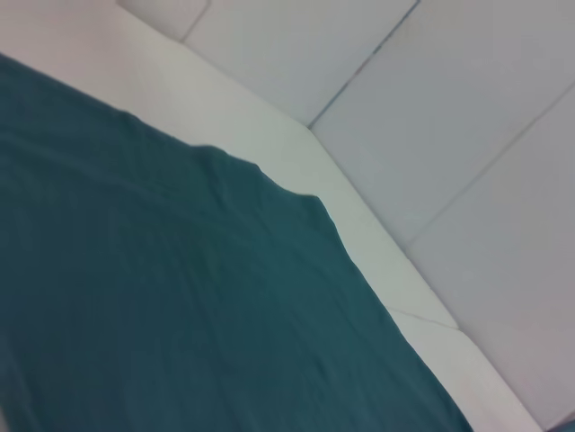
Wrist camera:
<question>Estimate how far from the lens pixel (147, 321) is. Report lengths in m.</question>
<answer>Roughly 0.359 m.</answer>
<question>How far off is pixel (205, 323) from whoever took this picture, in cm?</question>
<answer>About 40.3 cm.</answer>
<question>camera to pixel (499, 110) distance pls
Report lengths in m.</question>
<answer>Close to 1.006 m.</answer>
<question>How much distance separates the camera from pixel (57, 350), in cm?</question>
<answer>29.0 cm from the camera.</answer>
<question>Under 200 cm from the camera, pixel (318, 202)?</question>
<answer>Yes</answer>
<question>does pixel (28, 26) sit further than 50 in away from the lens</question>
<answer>No</answer>
